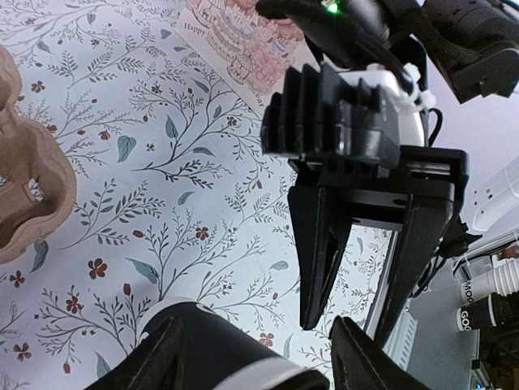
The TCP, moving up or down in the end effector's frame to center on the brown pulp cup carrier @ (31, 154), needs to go 1.6 in up.
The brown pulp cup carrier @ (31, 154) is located 8.3 in from the end effector's fingertips.
